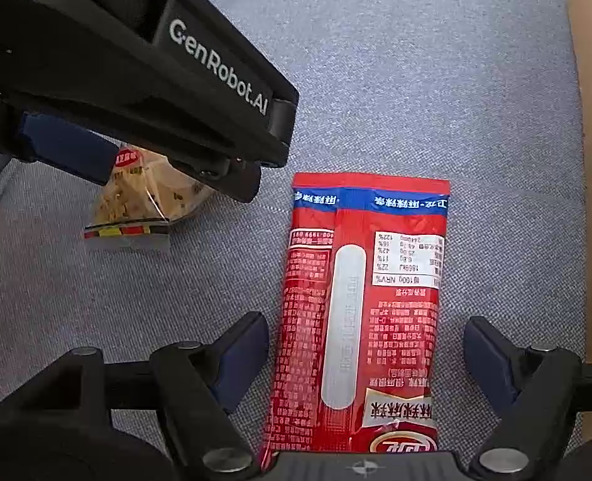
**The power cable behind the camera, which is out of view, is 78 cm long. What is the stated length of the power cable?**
78 cm

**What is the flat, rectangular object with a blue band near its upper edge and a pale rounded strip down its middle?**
It is a red sealed packet printed with Chinese text.

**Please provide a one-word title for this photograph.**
Gripper

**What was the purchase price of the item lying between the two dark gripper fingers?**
The purchase price cannot be determined from the photograph.

**When you look at this photo, can you tell me which of the two, the spot at pixel column 281, row 174 or the red snack packet at column 365, row 308, is positioned farther away from the camera that took it?**
Looking at the spot at pixel column 281, row 174 and the red snack packet at column 365, row 308, the one further back is the spot at pixel column 281, row 174.

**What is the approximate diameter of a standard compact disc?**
About 12 centimetres

